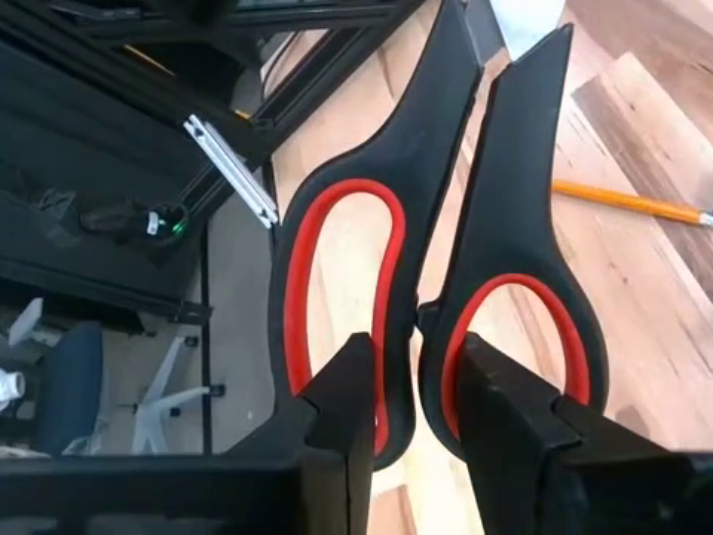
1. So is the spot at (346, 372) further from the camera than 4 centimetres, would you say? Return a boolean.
true
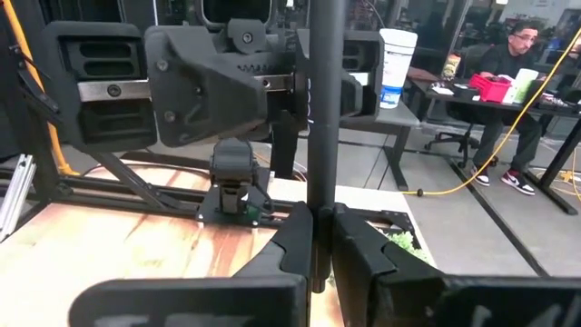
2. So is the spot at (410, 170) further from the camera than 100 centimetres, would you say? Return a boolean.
true
